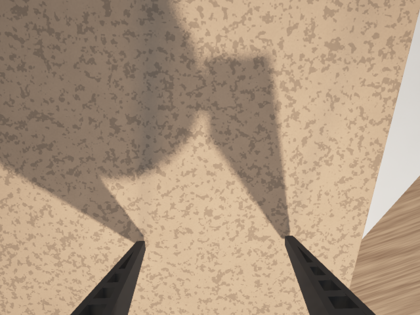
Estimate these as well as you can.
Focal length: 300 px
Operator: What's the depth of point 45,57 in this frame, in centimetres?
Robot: Close to 11.3 centimetres.
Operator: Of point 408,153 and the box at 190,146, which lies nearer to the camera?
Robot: That's the box at 190,146.
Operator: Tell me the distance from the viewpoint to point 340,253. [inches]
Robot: That's 5.5 inches.
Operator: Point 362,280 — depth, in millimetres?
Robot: Looks like 207 millimetres.
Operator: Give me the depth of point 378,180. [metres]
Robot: Roughly 0.184 metres.
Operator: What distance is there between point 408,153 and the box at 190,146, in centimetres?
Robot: About 13.6 centimetres apart.
